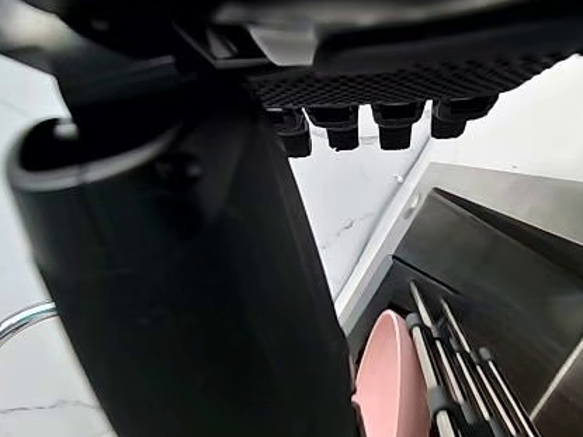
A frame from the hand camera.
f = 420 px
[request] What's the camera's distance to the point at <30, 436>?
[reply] Roughly 59.3cm
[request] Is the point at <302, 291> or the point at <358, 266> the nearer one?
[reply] The point at <302, 291>
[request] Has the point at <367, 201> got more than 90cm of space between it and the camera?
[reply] No
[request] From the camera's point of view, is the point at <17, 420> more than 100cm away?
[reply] No
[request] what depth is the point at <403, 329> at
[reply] Roughly 27.6cm
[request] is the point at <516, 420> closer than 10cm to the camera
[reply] No
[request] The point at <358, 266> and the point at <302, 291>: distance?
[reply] Roughly 46.6cm
